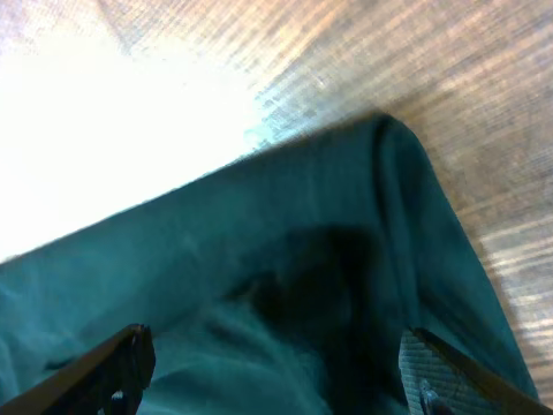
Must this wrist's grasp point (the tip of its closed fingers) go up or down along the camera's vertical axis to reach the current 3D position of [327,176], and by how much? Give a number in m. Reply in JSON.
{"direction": "up", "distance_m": 0.045}

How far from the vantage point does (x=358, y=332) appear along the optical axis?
0.136m

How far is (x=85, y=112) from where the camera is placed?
168 mm

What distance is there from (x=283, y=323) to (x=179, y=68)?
0.340 feet

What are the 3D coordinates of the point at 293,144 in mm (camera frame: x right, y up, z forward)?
(6, 21, 126)

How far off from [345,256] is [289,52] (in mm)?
69

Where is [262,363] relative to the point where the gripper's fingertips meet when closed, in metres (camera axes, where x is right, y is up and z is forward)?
(-0.006, -0.030, 0.059)

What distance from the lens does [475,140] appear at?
101 mm

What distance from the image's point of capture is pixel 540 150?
0.095 meters

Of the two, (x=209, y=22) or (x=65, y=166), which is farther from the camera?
(x=65, y=166)

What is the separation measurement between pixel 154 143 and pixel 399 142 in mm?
98

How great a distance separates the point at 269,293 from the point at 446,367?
0.273ft

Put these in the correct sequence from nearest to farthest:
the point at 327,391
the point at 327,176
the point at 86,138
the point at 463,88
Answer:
1. the point at 463,88
2. the point at 327,176
3. the point at 327,391
4. the point at 86,138

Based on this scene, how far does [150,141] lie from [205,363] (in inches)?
4.00

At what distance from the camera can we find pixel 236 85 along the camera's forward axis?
0.422ft

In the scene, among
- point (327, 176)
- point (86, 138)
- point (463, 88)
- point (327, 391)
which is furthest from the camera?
point (86, 138)

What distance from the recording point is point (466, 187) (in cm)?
10.6

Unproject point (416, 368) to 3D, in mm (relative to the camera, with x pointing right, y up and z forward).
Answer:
(32, -37, 85)

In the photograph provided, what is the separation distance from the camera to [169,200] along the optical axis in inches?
6.28

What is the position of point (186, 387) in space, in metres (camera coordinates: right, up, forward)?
(-0.043, -0.086, 0.178)

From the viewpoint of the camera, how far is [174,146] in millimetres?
151

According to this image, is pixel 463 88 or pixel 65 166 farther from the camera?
pixel 65 166

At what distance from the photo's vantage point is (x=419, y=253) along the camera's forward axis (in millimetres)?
116

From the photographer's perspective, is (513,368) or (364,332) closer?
(513,368)

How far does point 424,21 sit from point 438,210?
5.2 centimetres

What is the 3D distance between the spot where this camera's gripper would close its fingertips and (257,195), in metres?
0.058

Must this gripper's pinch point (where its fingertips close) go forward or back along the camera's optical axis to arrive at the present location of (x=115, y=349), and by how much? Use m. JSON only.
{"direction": "back", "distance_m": 0.020}
